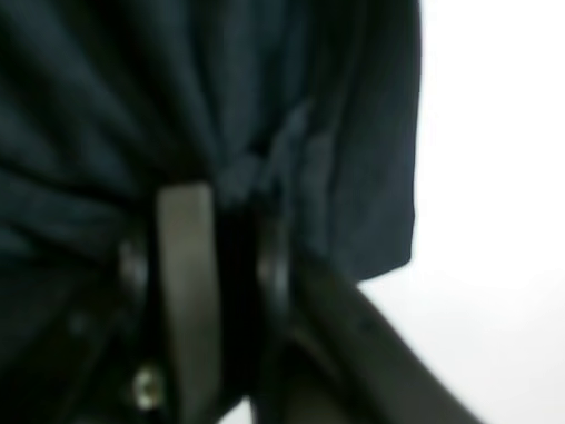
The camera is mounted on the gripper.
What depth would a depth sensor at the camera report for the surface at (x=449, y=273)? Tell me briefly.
Close to 15 cm.
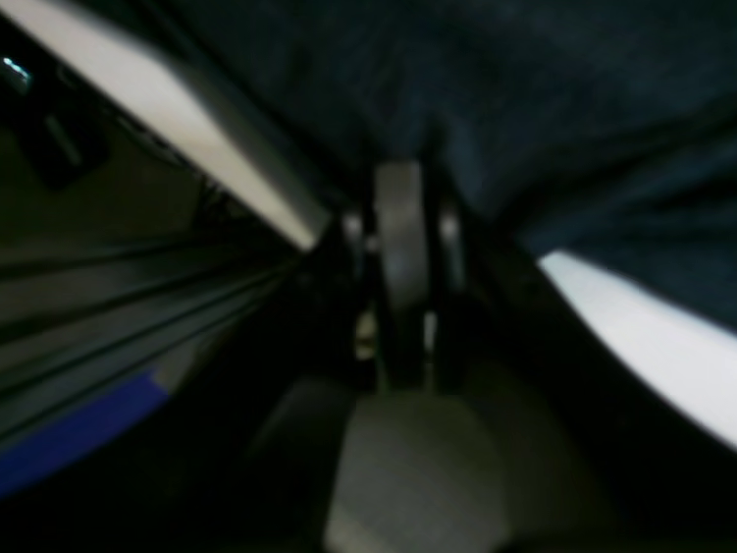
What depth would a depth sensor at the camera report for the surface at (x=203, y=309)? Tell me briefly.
Close to 34 cm.
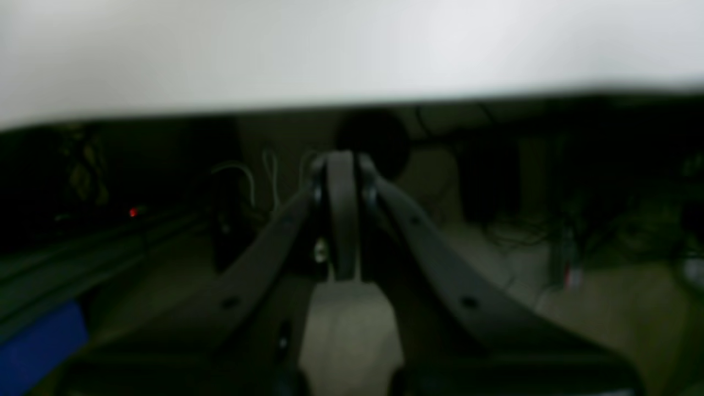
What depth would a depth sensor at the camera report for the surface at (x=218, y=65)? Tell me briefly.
Close to 14 cm.
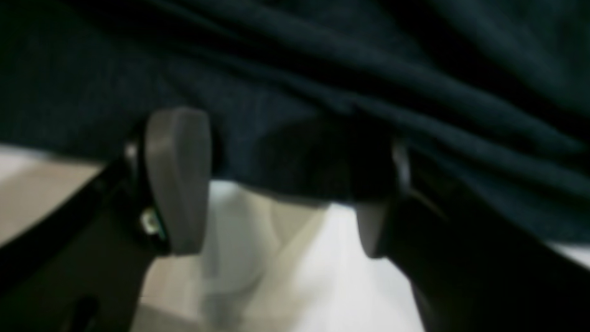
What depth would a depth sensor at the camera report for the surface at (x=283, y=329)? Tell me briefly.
Close to 13 cm.
